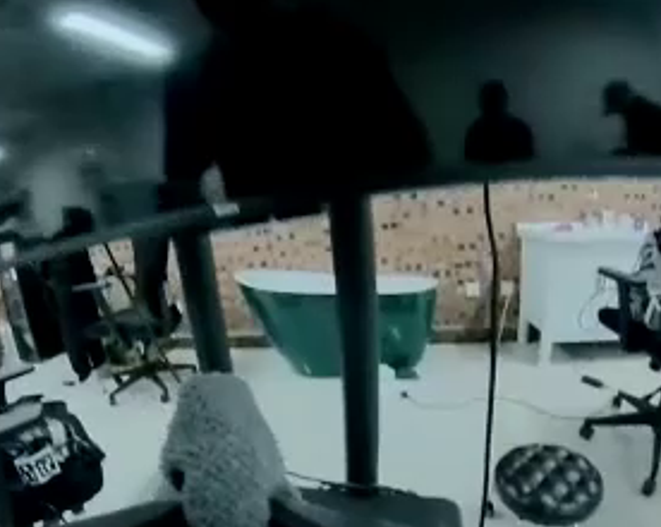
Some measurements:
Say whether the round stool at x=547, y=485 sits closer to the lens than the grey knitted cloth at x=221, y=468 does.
no
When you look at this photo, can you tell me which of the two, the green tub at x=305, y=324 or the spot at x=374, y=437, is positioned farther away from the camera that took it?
the green tub at x=305, y=324
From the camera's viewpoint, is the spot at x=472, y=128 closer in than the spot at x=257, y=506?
no
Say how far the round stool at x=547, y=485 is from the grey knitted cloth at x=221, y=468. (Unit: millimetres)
1220 millimeters
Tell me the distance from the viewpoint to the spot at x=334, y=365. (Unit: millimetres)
2241 millimeters
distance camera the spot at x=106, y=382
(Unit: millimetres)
2310 millimeters
